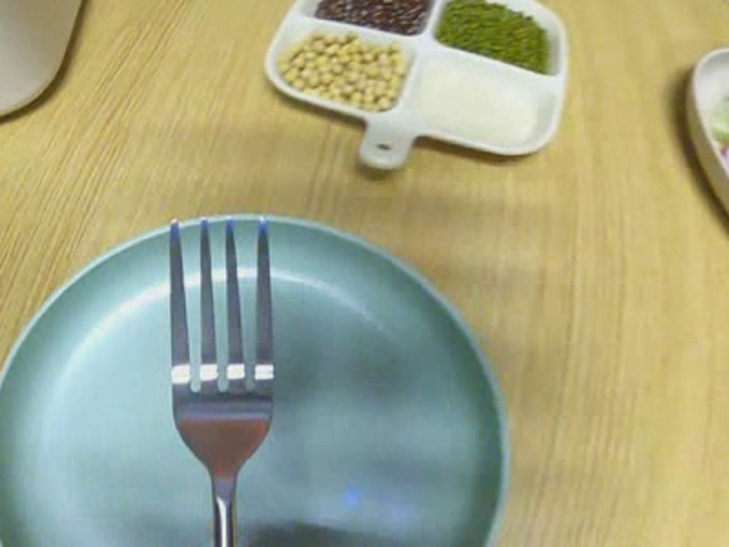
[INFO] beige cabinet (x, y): Can't see any beige cabinet.
